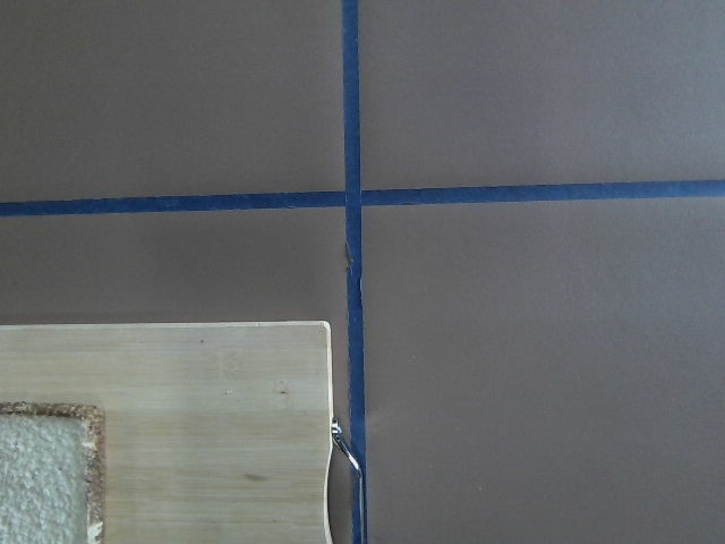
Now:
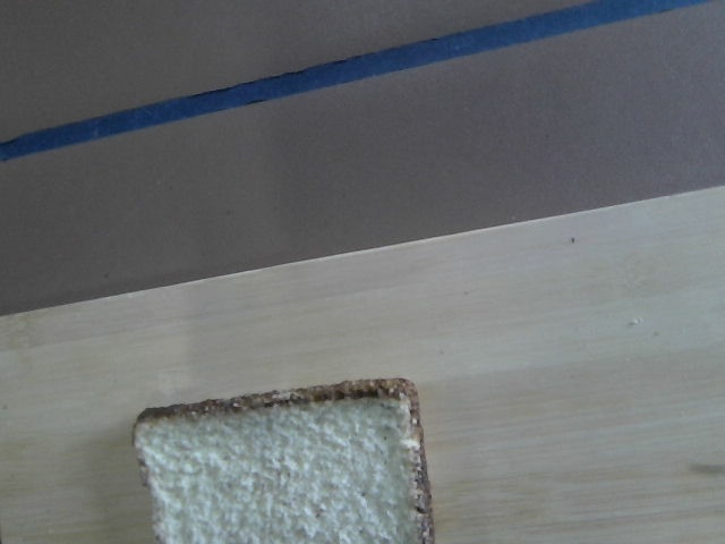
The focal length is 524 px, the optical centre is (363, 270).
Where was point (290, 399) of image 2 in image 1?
[23, 411]
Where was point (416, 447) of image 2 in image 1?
[90, 447]
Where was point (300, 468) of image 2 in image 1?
[25, 450]
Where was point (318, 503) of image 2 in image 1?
[34, 471]
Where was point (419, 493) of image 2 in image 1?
[88, 472]
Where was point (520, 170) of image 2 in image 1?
[191, 289]
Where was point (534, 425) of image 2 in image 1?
[166, 441]
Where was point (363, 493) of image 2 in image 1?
[59, 468]
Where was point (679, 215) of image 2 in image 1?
[261, 336]
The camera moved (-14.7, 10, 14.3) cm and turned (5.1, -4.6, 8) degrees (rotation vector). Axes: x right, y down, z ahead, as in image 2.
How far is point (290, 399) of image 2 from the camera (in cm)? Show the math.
Same point in image 1: (23, 411)
Lens distortion: small
Corrected for the turn = (23, 411) rotated by (-5.1, 4.6, -8) degrees = (96, 497)
Parallax in x = 96 - 290 = -194 px
Pixels from centre = 96 - 363 = -267 px
Depth = (focal length * move right - pixels from centre * move ahead) / parallax = (524 * (-14.7) - (-267) * 14.3) / (-194) = (-7702.8 - (-3818.1)) / (-194) = -3884.7 / (-194) = 20.0 cm
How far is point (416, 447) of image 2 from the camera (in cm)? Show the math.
Same point in image 1: (90, 447)
Lens distortion: small
Corrected for the turn = (90, 447) rotated by (-5.1, 4.6, -8) degrees = (162, 527)
Parallax in x = 162 - 416 = -254 px
Pixels from centre = 162 - 363 = -201 px
Depth = (focal length * move right - pixels from centre * move ahead) / parallax = (524 * (-14.7) - (-201) * 14.3) / (-254) = (-7702.8 - (-2874.3)) / (-254) = -4828.5 / (-254) = 19.0 cm
